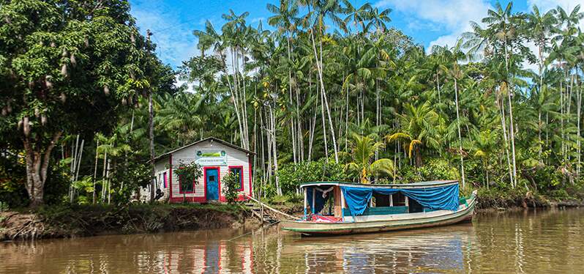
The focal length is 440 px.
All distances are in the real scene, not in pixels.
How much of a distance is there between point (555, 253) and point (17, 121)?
16.4 meters

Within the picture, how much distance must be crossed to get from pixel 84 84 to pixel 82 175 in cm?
1241

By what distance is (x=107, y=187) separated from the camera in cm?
2273

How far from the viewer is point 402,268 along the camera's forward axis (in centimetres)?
984

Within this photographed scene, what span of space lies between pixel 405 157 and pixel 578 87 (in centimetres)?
1713

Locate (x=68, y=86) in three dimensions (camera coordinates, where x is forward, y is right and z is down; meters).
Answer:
(14.84, -7.49, -1.70)

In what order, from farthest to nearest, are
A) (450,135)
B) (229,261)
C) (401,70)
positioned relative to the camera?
(401,70)
(450,135)
(229,261)

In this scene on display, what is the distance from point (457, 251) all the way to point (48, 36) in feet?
46.2

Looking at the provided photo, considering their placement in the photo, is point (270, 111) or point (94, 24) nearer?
point (94, 24)

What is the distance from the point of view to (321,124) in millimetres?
31594

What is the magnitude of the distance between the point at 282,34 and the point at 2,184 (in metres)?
17.1

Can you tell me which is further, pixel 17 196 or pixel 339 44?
pixel 339 44

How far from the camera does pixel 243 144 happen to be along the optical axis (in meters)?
28.7

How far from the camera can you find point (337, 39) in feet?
108

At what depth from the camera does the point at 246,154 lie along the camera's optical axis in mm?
22656

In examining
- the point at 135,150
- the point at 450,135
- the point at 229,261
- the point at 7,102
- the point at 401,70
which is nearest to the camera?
the point at 229,261

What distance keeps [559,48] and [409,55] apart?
430 inches

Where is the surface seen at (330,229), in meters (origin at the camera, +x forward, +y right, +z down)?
(15.38, 1.33, 3.21)

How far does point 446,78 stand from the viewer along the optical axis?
31.1 meters

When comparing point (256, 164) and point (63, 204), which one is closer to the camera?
point (63, 204)

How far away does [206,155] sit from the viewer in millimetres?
22203

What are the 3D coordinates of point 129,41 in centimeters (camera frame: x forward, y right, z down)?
(1686, -617, -363)

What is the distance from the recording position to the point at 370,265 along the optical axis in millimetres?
10289
